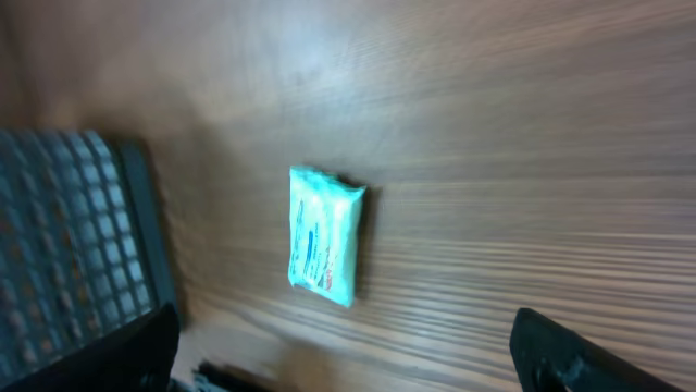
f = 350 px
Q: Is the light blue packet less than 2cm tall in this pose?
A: nope
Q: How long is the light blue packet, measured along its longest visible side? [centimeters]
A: 11.2cm
